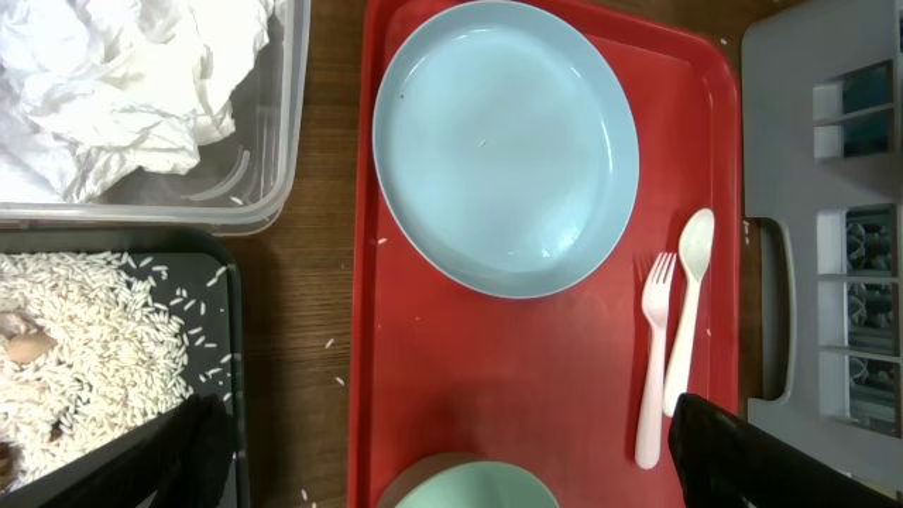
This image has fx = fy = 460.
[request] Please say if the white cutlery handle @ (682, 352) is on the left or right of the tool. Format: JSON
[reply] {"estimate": "right"}
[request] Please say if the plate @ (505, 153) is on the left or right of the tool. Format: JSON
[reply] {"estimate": "right"}
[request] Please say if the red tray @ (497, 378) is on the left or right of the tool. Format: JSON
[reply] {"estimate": "right"}
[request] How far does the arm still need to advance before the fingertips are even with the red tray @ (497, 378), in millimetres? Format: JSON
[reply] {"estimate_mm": 161}
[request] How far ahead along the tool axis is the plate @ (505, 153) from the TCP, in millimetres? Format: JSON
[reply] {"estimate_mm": 227}
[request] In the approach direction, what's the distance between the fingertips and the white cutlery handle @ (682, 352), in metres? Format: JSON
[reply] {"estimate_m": 0.204}
